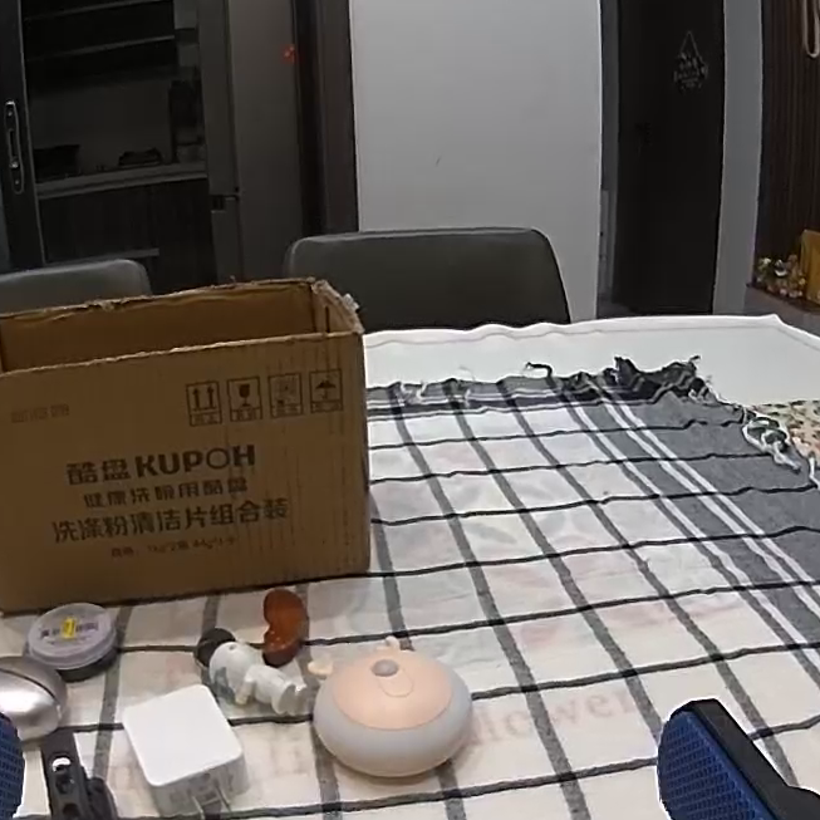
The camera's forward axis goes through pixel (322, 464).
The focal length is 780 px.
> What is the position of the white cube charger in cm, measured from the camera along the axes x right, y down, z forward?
(-6.5, 11.3, 31.3)
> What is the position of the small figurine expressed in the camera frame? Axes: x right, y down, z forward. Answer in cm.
(-4.3, 8.9, 35.8)
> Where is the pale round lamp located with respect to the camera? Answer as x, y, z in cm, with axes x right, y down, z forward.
(2.3, 9.6, 31.9)
